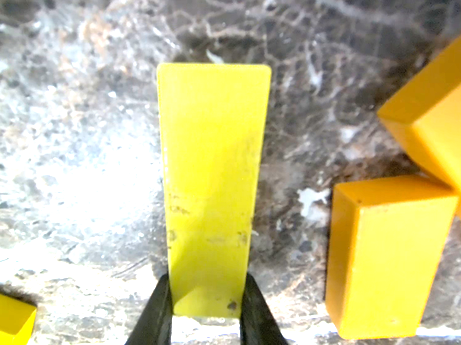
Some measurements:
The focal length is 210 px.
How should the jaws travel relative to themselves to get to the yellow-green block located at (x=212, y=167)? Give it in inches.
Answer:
right by 0.1, up by 2.3, back by 0.3
